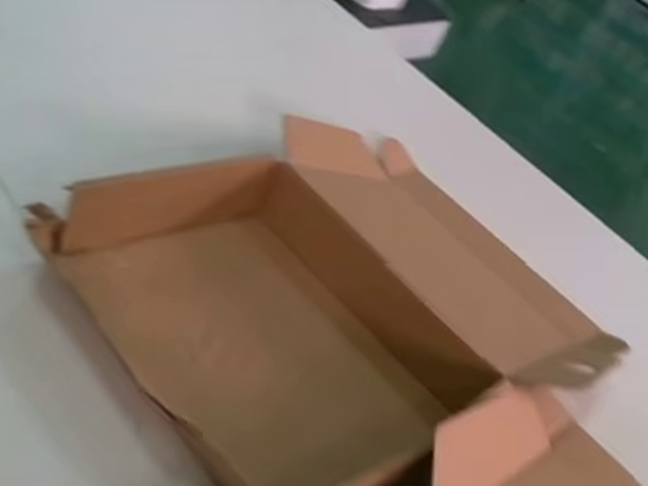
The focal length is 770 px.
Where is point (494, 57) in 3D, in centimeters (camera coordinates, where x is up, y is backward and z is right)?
(84.6, -342.9, 77.9)

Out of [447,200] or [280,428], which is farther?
[447,200]

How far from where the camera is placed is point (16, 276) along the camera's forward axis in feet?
1.548

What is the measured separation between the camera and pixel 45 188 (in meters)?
0.542

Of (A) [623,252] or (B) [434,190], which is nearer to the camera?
(B) [434,190]

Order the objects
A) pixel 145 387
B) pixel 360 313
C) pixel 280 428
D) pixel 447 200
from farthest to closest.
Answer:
pixel 447 200 → pixel 360 313 → pixel 280 428 → pixel 145 387

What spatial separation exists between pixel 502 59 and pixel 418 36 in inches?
46.00

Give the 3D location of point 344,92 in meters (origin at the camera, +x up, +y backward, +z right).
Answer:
(0.162, -0.827, 0.023)

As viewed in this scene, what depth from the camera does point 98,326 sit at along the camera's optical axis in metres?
0.461

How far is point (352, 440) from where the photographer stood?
1.500ft

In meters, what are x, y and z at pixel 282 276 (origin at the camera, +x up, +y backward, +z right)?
(-0.024, -0.550, -0.029)

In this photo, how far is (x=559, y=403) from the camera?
0.530m

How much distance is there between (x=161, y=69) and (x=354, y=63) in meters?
0.255

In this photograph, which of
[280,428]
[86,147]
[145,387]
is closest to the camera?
[145,387]

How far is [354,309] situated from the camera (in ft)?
1.783

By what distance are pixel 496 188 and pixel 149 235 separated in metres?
0.394

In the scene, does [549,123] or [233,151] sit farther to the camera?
[549,123]

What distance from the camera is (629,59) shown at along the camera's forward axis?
4.008 metres

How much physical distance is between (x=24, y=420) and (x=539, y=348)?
1.138ft

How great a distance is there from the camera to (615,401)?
1.910 feet

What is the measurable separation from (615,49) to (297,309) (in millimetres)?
4056

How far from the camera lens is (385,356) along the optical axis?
52.4 centimetres

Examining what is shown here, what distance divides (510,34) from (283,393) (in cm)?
358.1
